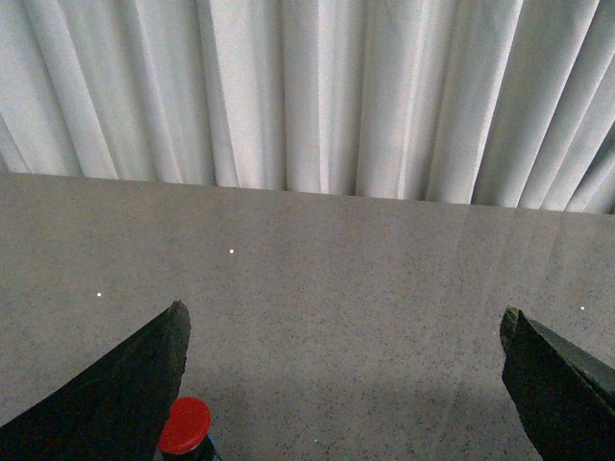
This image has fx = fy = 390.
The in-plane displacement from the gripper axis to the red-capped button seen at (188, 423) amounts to 3.1 in to the left and 5.6 in down.
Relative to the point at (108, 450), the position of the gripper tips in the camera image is higher.
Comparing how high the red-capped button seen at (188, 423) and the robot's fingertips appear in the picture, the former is lower.
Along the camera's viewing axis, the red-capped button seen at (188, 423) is 9.0 in out.
